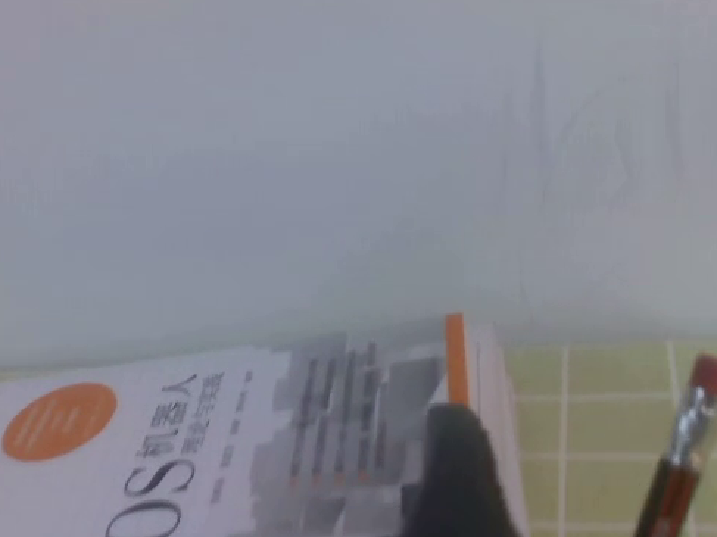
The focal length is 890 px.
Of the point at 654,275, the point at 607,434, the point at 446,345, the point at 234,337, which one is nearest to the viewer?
the point at 446,345

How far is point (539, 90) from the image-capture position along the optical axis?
1.326 ft

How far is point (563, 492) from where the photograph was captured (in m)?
0.373

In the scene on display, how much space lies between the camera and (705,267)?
430 mm

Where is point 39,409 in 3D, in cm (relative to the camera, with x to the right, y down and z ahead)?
(-14.4, 6.4, 39.3)

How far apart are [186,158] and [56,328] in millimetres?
158

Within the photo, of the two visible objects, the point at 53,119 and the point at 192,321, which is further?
the point at 192,321

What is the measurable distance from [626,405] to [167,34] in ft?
0.904

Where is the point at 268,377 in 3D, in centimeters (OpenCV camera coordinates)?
(-3.8, 4.7, 37.7)

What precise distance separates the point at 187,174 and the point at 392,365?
0.168m

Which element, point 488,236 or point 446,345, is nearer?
point 446,345

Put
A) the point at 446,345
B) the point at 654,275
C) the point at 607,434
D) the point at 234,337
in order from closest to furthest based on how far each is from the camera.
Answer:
1. the point at 446,345
2. the point at 607,434
3. the point at 654,275
4. the point at 234,337

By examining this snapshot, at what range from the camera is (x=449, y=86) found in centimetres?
41.1

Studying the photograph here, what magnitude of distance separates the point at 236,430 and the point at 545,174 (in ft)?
0.618

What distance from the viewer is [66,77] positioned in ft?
1.476

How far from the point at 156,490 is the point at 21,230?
0.237 meters

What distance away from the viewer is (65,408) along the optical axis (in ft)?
1.278

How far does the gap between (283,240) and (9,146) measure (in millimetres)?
158

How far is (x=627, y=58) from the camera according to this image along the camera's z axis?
39.0 cm

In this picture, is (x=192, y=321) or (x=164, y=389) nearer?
(x=164, y=389)

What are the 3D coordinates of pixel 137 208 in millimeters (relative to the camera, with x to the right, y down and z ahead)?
(-120, -33, 481)

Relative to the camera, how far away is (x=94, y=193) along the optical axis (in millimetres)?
482

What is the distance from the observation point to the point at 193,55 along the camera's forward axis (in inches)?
16.89
